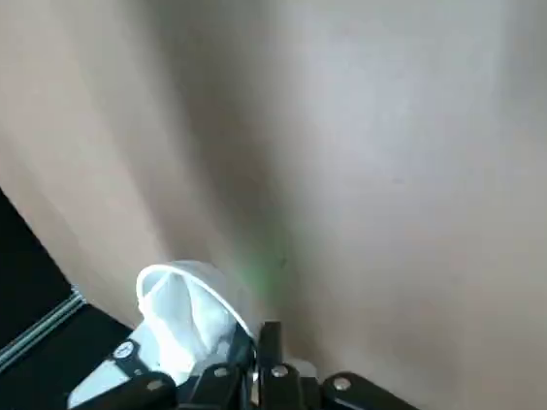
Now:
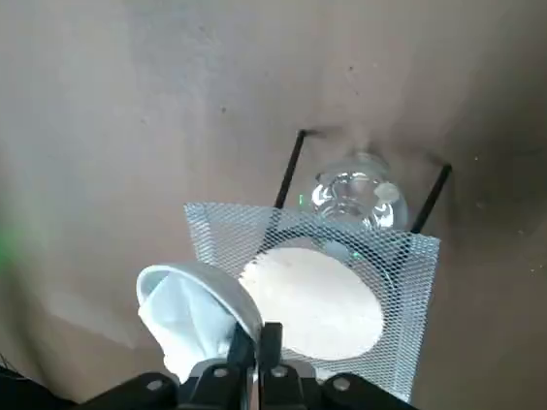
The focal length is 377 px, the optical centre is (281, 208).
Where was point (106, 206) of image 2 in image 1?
[484, 239]
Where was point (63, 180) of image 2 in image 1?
[410, 210]
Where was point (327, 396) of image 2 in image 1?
on the gripper
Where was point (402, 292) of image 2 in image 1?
out of view
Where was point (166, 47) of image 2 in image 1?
out of view
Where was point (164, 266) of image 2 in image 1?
moved
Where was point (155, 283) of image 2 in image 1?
moved
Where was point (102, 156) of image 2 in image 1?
[503, 164]
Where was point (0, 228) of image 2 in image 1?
[294, 276]
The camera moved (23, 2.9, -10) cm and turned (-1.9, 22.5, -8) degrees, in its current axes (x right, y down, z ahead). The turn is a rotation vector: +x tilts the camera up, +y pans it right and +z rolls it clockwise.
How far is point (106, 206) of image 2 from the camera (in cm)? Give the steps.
In image 1: (484, 239)
Lens distortion: small
Without the rotation = (484, 239) rotated by (1.9, -22.5, 8) degrees = (315, 239)
Disparity in x = 315 − 106 = 209 px
Pixels from centre = 315 − 281 = 34 px
Depth = (focal length × move right − pixels from centre × move ahead) ÷ disparity = (377 × 23 − 34 × (-10)) ÷ 209 = (8671 − (-340)) ÷ 209 = 9011 ÷ 209 = 43.1 cm
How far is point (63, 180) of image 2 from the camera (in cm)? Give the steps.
In image 1: (410, 210)
Lens distortion: small
Without the rotation = (410, 210) rotated by (1.9, -22.5, 8) degrees = (257, 205)
Disparity in x = 257 − 63 = 194 px
Pixels from centre = 257 − 281 = -24 px
Depth = (focal length × move right − pixels from centre × move ahead) ÷ disparity = (377 × 23 − (-24) × (-10)) ÷ 194 = (8671 − 240) ÷ 194 = 8431 ÷ 194 = 43.5 cm
